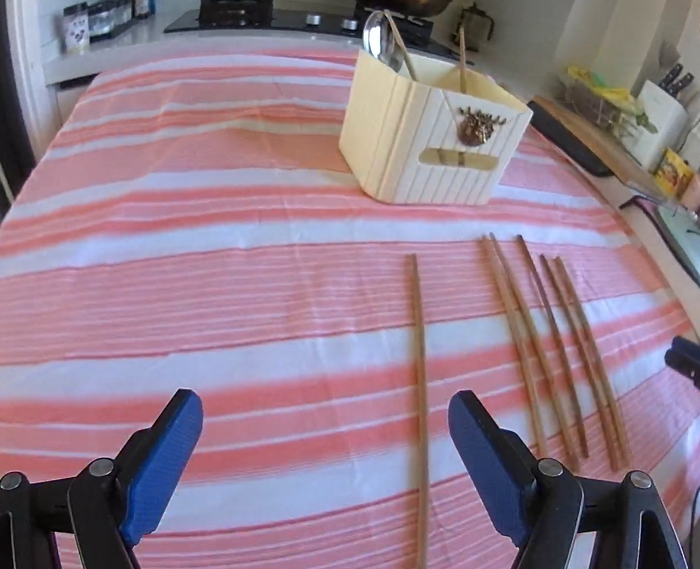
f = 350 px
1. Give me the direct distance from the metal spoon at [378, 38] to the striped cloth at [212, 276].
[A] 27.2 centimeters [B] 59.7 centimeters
[A]
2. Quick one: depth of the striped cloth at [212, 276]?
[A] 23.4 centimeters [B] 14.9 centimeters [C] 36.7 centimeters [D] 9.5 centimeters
[A]
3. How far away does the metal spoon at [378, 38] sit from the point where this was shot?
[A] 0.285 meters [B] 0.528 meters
[A]
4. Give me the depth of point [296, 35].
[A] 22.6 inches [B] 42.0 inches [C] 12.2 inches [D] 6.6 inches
[A]
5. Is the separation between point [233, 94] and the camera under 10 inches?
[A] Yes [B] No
[B]
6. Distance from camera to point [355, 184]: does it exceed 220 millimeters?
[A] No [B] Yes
[B]
